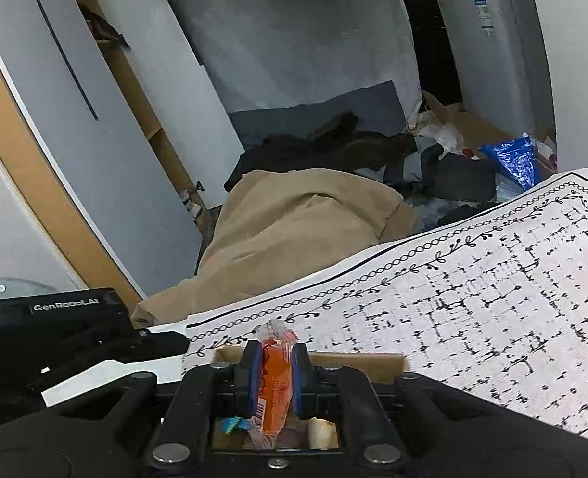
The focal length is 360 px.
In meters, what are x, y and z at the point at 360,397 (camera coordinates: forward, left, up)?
(0.078, -0.016, -0.037)

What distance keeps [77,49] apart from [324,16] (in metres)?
1.13

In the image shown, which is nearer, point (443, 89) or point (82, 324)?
point (82, 324)

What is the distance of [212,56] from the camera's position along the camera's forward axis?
154.0cm

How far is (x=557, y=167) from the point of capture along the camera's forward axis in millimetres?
822

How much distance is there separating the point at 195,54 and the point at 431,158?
1.14 metres

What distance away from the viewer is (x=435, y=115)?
1.69 meters

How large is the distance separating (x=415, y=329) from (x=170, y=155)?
1598mm

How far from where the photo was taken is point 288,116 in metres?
1.72

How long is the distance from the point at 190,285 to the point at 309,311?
34.5cm

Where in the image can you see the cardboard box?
(356, 361)

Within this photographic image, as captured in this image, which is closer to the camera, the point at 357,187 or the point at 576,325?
the point at 576,325

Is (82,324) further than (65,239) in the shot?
No

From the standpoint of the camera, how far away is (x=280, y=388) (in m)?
0.12

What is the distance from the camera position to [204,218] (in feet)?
5.88

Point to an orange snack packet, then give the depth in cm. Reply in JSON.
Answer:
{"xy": [275, 378], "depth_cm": 11.9}

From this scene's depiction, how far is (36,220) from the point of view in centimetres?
77.0

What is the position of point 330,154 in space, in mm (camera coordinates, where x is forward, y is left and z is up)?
(1405, -148, 338)

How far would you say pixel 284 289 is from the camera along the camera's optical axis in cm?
48.9
